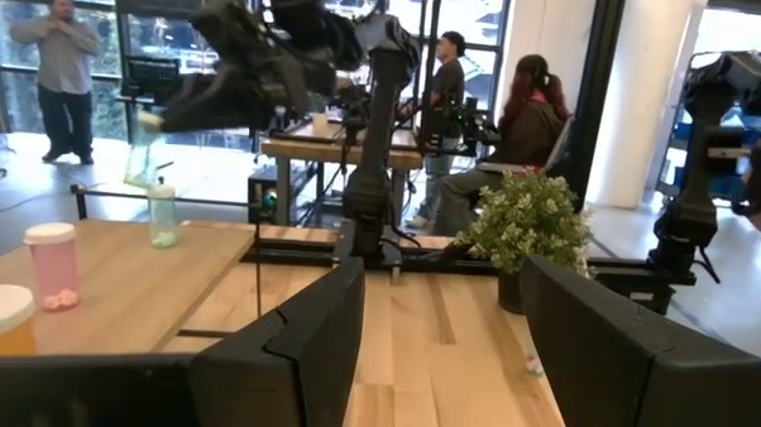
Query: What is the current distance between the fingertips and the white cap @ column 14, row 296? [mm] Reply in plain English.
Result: Straight-line range from the fingertips to the white cap @ column 14, row 296: 227 mm.
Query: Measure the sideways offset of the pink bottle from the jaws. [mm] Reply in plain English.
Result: The arm's lateral step to align the jaws with the pink bottle is 264 mm left.
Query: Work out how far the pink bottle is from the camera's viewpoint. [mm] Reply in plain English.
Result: The distance from the camera to the pink bottle is 290 mm.
